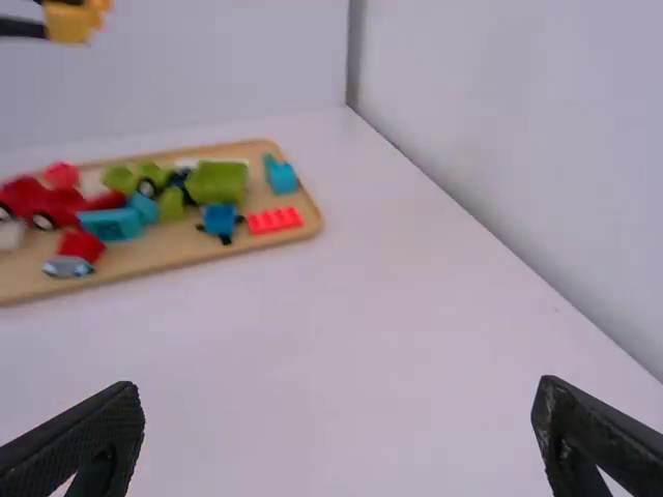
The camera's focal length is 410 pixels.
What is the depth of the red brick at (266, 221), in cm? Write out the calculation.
Actual size ≈ 6.4 cm
Endpoints: (247, 226), (299, 215)
Apparent size = sqrt((299 - 247)^2 + (226 - 215)^2) = 53 px
Depth = focal length * actual size / apparent size = 410 * 6.4 / 53 = 49.5 cm
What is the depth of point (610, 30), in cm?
35.4
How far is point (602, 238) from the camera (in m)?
0.401
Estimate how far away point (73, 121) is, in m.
0.652
